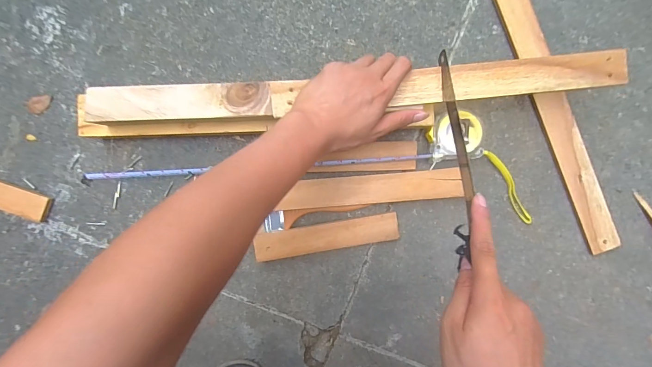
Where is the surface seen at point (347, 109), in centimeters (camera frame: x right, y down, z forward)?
(2.3, -7.6, 32.8)

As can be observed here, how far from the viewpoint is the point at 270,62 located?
17.66 inches

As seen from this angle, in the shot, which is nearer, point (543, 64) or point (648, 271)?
point (543, 64)

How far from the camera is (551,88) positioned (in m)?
0.362

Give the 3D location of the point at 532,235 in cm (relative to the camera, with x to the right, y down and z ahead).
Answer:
(29.3, 7.5, 45.3)

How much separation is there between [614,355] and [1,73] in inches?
38.55

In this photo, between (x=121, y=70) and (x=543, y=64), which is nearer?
(x=543, y=64)

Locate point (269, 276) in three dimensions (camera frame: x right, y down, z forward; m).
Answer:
(-0.081, 0.133, 0.455)

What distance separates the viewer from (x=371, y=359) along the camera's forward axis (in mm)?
464

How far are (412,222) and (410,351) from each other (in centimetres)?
18.9

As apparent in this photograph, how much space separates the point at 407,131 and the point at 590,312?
373 millimetres

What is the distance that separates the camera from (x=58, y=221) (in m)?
0.458

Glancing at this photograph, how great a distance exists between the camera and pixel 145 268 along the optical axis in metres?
0.154

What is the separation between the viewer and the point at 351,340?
0.462 metres

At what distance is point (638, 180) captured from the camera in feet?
1.488

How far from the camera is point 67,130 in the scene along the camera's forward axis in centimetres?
45.3

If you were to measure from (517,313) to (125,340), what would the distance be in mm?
274

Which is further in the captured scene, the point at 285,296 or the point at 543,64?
the point at 285,296

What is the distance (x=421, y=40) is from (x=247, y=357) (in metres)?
0.515

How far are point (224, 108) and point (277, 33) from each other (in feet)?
0.502

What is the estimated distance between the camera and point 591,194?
0.441 meters
